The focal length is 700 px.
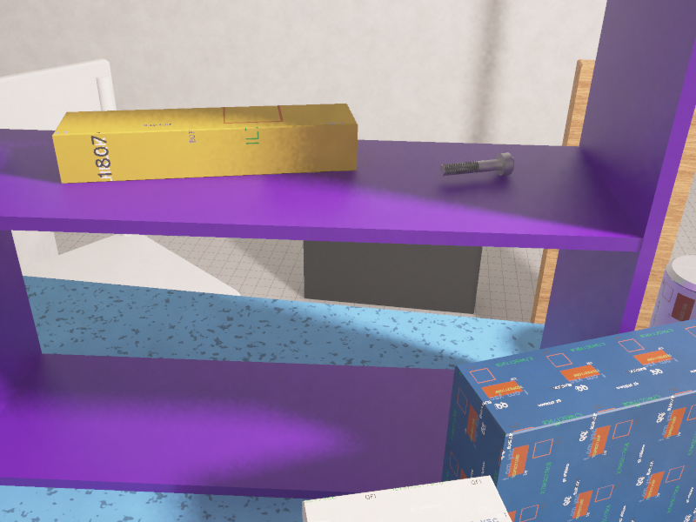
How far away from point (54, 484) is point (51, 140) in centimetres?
26.1

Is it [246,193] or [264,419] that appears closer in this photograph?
[246,193]

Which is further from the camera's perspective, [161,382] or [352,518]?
[161,382]

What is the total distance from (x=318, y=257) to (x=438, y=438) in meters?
1.57

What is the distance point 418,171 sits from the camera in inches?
19.22

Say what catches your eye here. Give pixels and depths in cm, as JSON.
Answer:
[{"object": "bolt", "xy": [497, 165], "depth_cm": 47.8}, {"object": "box", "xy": [204, 142], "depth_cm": 46.0}]

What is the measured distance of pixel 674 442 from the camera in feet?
1.33

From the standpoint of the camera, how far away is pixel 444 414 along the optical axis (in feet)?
1.96

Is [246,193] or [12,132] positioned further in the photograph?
[12,132]

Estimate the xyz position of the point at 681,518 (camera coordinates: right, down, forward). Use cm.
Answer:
(21.6, 16.7, 45.1)

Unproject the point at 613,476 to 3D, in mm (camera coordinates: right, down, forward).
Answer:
(154, 125, 403)

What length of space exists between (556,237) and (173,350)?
41.4 cm

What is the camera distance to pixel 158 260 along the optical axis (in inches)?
58.53

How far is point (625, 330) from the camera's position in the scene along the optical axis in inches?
17.29

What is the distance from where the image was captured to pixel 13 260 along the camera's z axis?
0.60m

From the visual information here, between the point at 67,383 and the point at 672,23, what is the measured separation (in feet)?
1.80

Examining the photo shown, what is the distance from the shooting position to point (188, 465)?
542 mm

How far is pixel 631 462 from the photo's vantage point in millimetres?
402
